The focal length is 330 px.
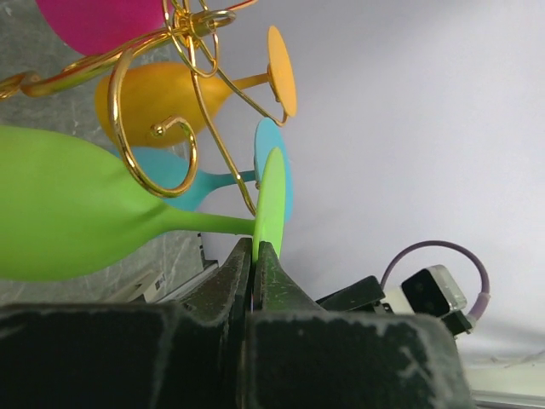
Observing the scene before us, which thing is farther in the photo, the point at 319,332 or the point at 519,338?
the point at 519,338

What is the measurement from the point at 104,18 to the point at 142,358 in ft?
1.00

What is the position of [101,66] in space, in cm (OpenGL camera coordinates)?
(-10.3, 8.5, -20.1)

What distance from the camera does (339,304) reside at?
0.29 metres

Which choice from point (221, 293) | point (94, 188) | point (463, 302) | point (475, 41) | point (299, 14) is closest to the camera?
point (221, 293)

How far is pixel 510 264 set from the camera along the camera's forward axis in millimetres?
681

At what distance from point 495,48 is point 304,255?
0.55 m

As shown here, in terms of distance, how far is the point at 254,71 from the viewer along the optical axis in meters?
0.73

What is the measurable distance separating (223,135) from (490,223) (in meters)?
0.60

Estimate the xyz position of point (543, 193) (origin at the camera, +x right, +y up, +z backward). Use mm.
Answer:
(528, 25, -639)

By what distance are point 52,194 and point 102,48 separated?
0.678 feet

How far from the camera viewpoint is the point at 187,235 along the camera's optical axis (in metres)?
0.73

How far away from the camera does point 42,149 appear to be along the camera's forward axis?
5.52 inches

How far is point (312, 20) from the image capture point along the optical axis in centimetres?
68.1

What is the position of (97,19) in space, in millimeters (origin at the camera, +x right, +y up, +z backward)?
(-139, 150, -263)

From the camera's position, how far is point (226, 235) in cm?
81.5

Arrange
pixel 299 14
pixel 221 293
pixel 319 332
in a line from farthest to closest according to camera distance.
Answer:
pixel 299 14, pixel 221 293, pixel 319 332

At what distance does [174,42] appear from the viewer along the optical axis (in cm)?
18.3

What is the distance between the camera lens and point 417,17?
62.7 centimetres

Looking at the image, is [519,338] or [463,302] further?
[519,338]

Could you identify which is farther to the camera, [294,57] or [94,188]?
[294,57]

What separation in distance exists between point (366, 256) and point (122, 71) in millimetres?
697

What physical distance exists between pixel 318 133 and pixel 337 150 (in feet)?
0.18
